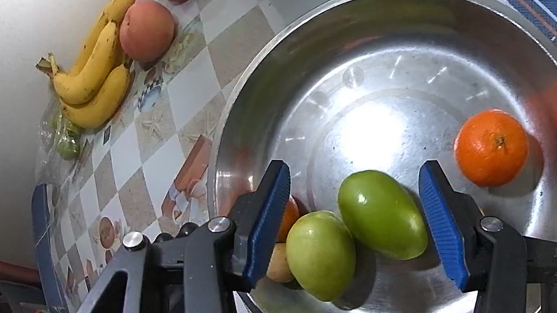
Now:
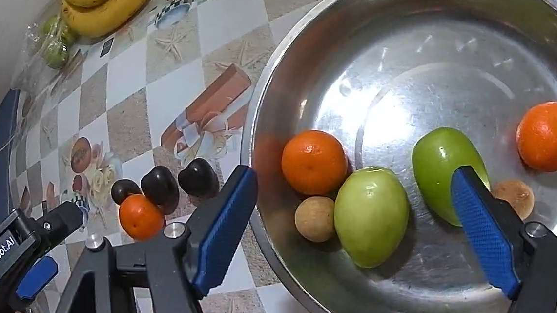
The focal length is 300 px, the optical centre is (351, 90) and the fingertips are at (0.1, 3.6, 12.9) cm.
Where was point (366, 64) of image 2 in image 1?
[304, 112]
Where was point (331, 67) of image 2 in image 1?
[275, 122]
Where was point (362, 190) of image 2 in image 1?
[299, 235]
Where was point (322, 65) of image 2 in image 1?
[267, 122]
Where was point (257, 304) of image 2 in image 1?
out of view
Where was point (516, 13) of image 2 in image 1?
[439, 20]
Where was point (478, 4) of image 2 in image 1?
[400, 21]
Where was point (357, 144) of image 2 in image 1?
[308, 189]
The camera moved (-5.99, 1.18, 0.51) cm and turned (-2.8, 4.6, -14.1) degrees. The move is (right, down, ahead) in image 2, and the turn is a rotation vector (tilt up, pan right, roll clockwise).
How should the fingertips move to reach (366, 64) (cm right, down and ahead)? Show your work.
Match in image 1: (304, 112)
Lens distortion: small
With the camera's turn undone = (304, 112) rotated by (2.8, -4.6, 14.1) degrees = (277, 82)
Parallax in x = 277 − 366 = -89 px
Pixels from centre = 277 − 351 = -74 px
Depth = (focal length × move right − pixels from centre × move ahead) / parallax = (300 × (-5.99) − (-74) × 0.51) / (-89) = (-1797 − (-37.74)) / (-89) = -1759.26 / (-89) = 19.8 cm
Right of the camera = (x − centre x) × depth / focal length = (366 − 351) × 19.8 / 300 = 1.0 cm
Down from the camera = (y − centre y) × depth / focal length = (64 − 90) × 19.8 / 300 = -1.7 cm
From the fingertips = (right, down, depth) − fingertips = (1.0, -1.7, 19.8) − (0.1, 3.6, 12.9) = (0.9, -5.3, 6.9) cm
Between the fingers? no
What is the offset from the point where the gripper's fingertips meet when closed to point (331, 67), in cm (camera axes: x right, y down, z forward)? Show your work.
Match in image 1: (275, 122)
Lens distortion: small
With the camera's turn undone = (275, 122) rotated by (2.8, -4.6, 14.1) degrees = (245, 85)
Parallax in x = 245 − 331 = -86 px
Pixels from centre = 245 − 351 = -106 px
Depth = (focal length × move right − pixels from centre × move ahead) / parallax = (300 × (-5.99) − (-106) × 0.51) / (-86) = (-1797 − (-54.06)) / (-86) = -1742.94 / (-86) = 20.3 cm
Right of the camera = (x − centre x) × depth / focal length = (331 − 351) × 20.3 / 300 = -1.4 cm
Down from the camera = (y − centre y) × depth / focal length = (67 − 90) × 20.3 / 300 = -1.6 cm
From the fingertips = (right, down, depth) − fingertips = (-1.4, -1.6, 20.3) − (0.1, 3.6, 12.9) = (-1.5, -5.2, 7.4) cm
Between the fingers? no
